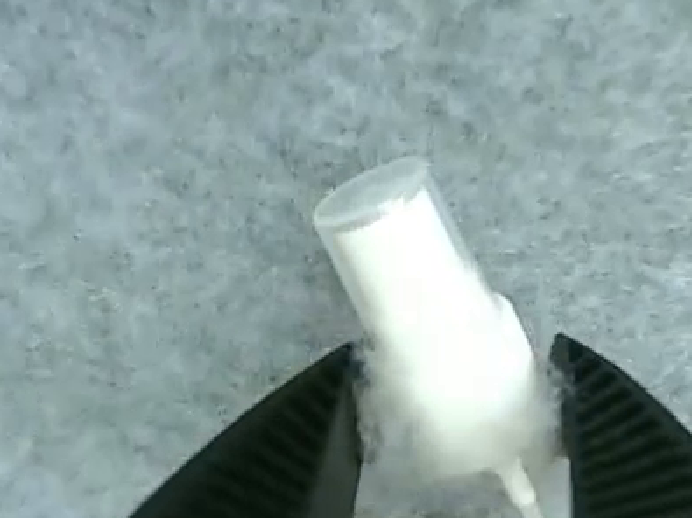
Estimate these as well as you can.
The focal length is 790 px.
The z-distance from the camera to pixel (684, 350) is 14.6 cm.
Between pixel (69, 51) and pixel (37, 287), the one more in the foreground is pixel (69, 51).
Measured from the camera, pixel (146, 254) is 15.0 cm away.
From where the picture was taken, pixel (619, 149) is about 12.9 cm away.
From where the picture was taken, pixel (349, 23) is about 12.5 cm away.
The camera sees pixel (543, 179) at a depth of 13.3 cm.
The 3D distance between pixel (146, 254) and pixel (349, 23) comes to 5.8 cm.
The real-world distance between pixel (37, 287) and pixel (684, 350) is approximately 12.3 cm.
